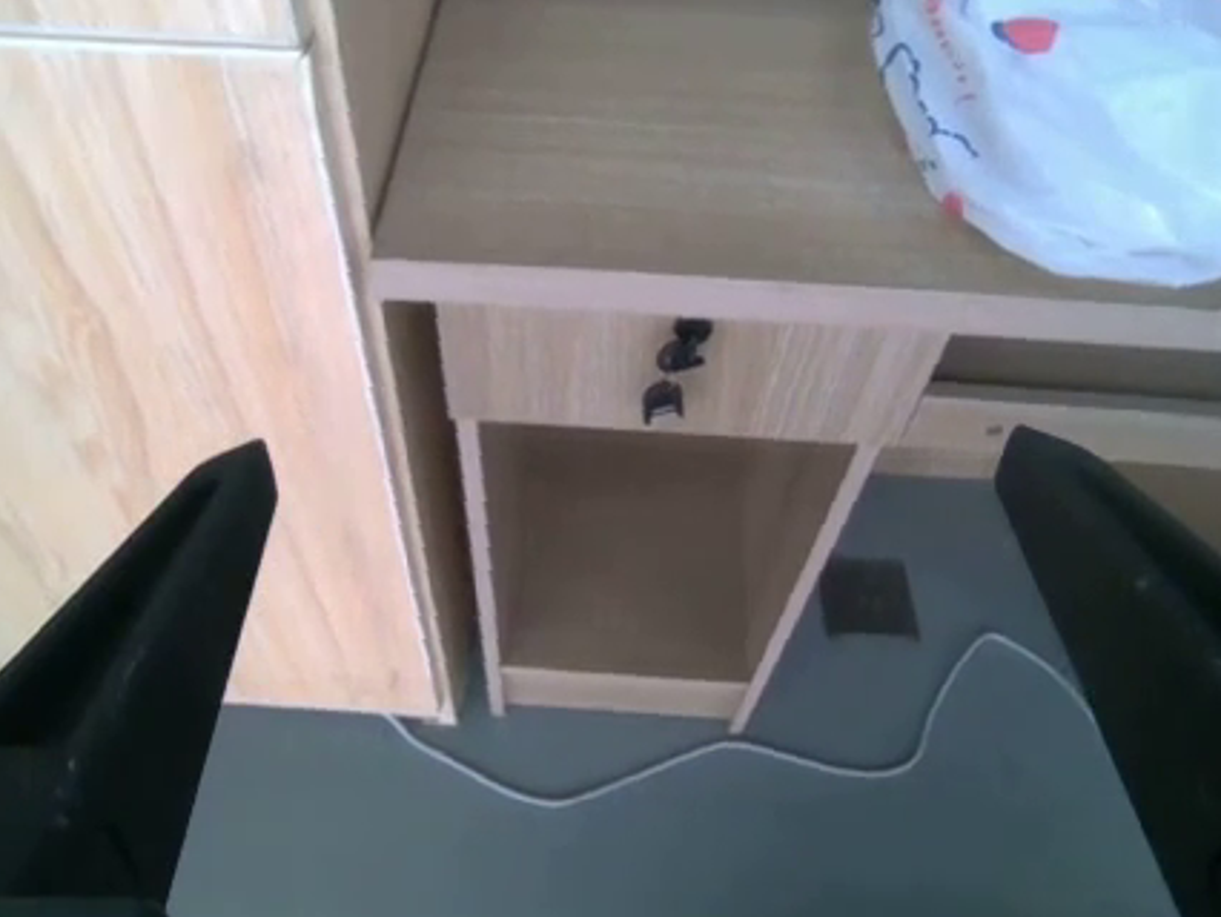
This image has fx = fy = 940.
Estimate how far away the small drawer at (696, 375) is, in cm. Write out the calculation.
Real size ≈ 28.4 cm
Opposite edges: (445, 360), (917, 389)
Apparent size = √((917 − 445)² + (389 − 360)²) = 473 px
Depth = focal length × real size ÷ apparent size = 940 × 28.4 ÷ 473 = 56.4 cm
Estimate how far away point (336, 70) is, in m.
0.427
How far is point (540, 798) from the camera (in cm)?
102.7
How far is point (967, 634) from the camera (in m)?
1.138
